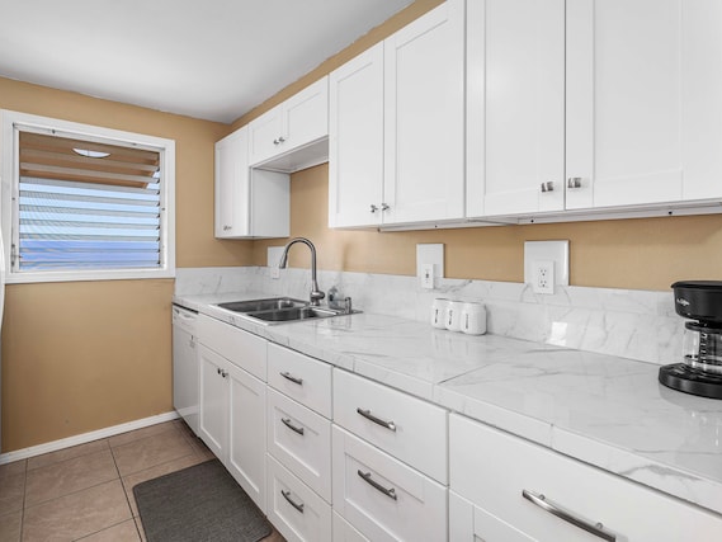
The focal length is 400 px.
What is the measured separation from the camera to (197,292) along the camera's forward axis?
3123 millimetres

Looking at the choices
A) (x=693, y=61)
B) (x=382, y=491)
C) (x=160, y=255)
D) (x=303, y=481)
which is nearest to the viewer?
(x=693, y=61)

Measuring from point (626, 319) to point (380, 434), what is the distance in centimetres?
83

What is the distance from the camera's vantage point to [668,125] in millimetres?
965

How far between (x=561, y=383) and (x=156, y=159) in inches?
121

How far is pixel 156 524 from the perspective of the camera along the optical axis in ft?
5.98

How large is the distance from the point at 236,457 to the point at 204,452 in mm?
643

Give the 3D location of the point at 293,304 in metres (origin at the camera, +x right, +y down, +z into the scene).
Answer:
(-0.46, 0.22, 2.70)

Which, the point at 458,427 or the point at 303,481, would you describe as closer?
the point at 458,427

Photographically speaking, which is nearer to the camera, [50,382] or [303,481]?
[303,481]

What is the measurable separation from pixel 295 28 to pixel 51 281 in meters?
2.17

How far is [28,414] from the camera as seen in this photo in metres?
2.44

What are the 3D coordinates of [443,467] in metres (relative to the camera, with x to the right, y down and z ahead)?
(0.20, 0.48, 0.99)

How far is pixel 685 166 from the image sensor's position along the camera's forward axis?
3.09 ft

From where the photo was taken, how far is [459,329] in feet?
5.33

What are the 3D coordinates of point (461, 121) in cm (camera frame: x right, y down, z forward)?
(34, -51, 137)

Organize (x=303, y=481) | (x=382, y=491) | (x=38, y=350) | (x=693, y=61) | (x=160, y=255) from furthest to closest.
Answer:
(x=160, y=255), (x=38, y=350), (x=303, y=481), (x=382, y=491), (x=693, y=61)

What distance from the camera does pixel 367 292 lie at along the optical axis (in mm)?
2213

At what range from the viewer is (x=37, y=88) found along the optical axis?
8.09 ft

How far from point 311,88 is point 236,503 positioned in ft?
7.08

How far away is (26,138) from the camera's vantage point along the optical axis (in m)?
2.49

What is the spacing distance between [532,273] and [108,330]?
107 inches
